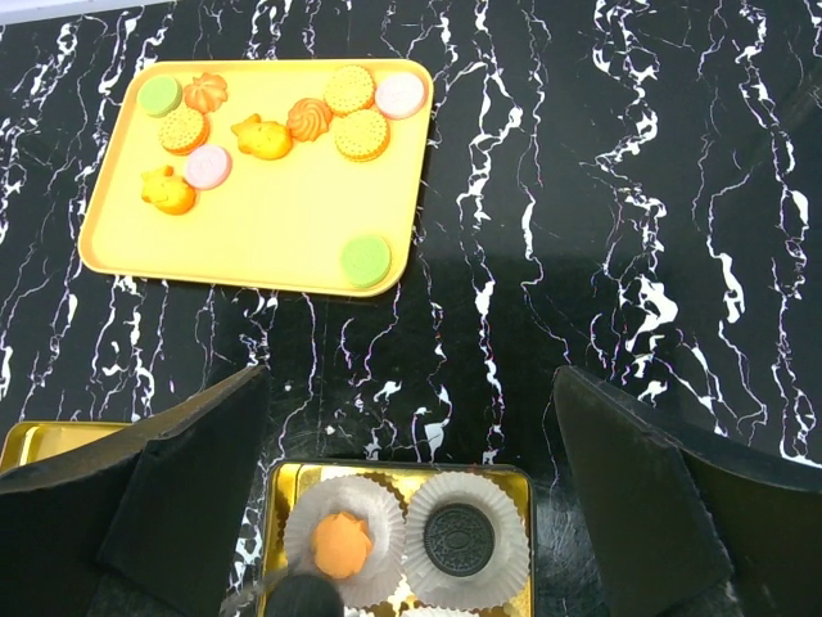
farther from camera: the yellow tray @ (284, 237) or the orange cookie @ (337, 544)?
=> the yellow tray
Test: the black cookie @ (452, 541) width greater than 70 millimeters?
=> nope
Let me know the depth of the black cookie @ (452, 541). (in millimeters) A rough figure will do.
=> 333 millimeters
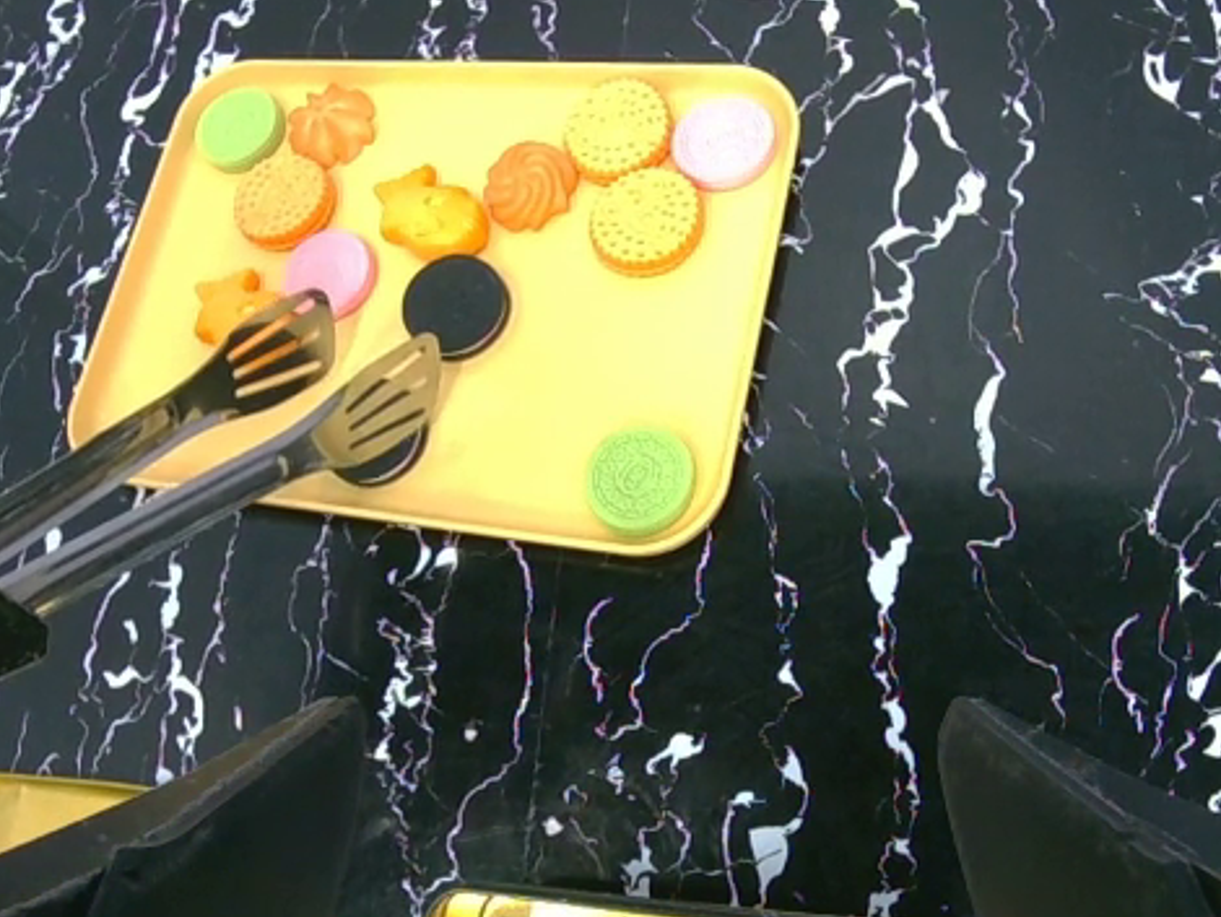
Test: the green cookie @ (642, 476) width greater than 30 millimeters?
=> yep
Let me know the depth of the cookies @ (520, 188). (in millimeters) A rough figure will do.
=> 441 millimeters
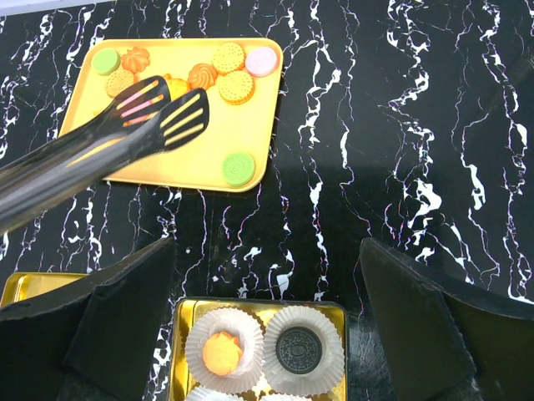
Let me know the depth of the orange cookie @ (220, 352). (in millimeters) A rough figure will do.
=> 340 millimeters
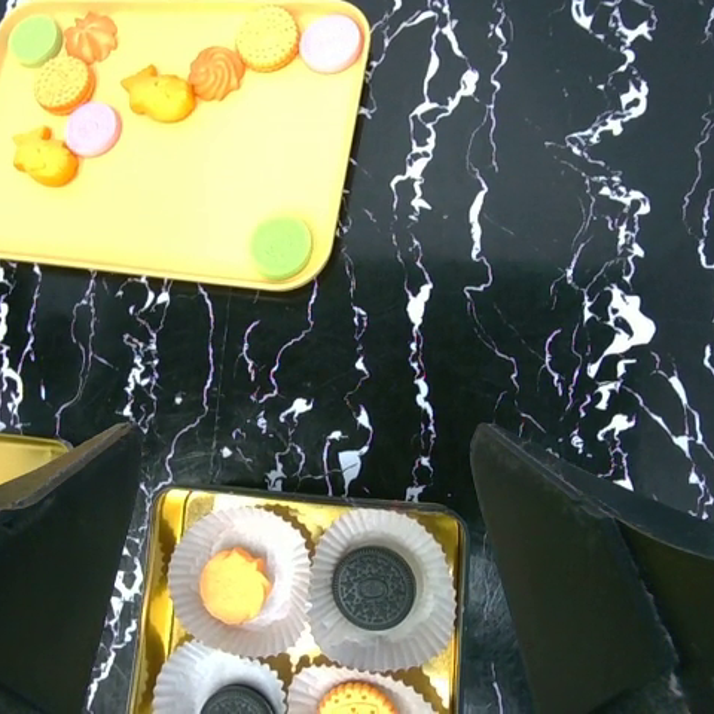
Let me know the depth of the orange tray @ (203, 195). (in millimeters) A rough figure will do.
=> 416 millimeters
